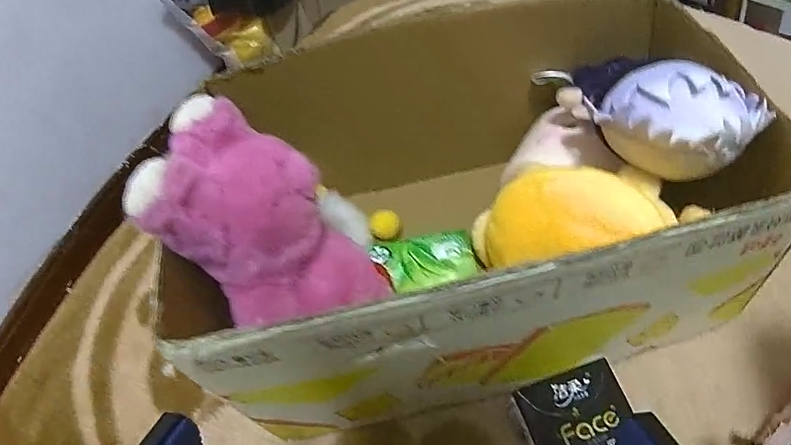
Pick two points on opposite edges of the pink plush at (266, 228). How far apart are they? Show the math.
Real size ≈ 5.2 cm
Endpoints: (215, 279), (319, 177)
Size in pixels = √((319 − 215)² + (279 − 177)²) = 146 px
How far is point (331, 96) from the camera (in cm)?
23.0
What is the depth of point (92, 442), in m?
0.236
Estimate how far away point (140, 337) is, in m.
0.274
